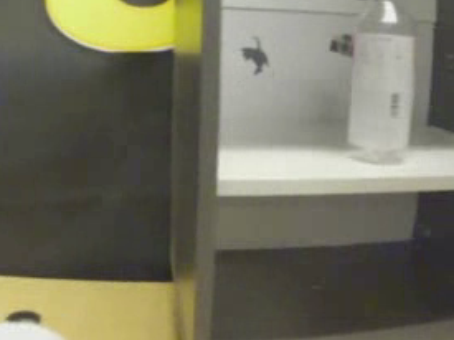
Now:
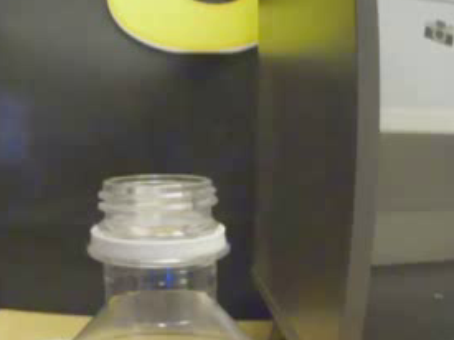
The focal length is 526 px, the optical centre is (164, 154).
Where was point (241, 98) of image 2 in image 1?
[165, 95]
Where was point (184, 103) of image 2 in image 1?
[120, 95]
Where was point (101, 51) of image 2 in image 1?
[44, 51]
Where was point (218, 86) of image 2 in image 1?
[151, 80]
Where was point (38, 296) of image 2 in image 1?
[1, 261]
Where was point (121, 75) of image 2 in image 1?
[62, 72]
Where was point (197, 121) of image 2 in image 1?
[133, 111]
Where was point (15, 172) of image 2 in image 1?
out of view
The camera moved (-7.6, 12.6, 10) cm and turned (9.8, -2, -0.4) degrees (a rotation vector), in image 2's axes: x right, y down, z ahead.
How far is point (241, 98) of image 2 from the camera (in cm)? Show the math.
Same point in image 1: (165, 95)
Lens distortion: too large to triangulate
Depth ≈ 74.5 cm
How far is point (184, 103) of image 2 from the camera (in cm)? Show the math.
Same point in image 1: (120, 95)
Lens distortion: too large to triangulate
Depth ≈ 74.4 cm
